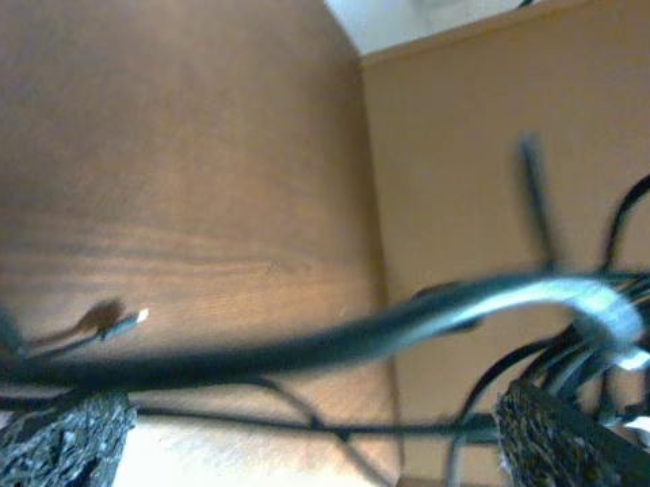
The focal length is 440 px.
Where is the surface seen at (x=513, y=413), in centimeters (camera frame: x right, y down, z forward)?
(4.0, 3.6, 9.3)

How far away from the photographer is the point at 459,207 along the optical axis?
801mm

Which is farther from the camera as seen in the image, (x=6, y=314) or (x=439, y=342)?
(x=439, y=342)

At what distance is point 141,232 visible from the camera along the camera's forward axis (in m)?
0.27

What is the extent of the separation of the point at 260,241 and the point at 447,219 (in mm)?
493

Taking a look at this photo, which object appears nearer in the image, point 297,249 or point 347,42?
point 297,249

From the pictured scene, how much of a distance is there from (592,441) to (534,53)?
85.6 centimetres

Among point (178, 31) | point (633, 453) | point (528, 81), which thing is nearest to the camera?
point (633, 453)

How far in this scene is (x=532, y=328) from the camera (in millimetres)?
749

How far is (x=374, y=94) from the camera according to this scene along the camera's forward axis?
2.839ft

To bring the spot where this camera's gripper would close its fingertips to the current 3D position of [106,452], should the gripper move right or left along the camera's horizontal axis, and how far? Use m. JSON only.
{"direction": "left", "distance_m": 0.041}

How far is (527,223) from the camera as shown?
2.478ft

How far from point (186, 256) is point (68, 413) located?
0.24m

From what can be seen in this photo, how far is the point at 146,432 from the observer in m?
0.26

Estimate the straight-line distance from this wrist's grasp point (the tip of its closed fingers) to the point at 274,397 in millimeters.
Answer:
321

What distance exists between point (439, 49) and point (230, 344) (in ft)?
2.36

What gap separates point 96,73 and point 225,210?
0.452 feet

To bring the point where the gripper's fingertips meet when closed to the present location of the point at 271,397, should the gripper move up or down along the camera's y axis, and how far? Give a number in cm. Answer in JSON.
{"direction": "down", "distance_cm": 10.4}

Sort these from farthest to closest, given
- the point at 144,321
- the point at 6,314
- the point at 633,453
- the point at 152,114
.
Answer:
1. the point at 152,114
2. the point at 144,321
3. the point at 6,314
4. the point at 633,453

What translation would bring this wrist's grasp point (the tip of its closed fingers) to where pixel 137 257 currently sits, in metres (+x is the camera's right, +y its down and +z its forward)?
(-0.112, -0.025, 0.170)

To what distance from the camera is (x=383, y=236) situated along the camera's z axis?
2.789 feet

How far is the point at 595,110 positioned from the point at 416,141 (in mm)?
298

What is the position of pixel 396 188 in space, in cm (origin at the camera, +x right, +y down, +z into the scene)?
(13.6, -10.5, 84.5)

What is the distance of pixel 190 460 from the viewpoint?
0.936 feet

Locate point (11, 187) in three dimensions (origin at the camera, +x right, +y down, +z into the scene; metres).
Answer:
(-0.143, -0.026, 0.199)

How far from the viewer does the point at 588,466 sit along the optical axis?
6.9 centimetres
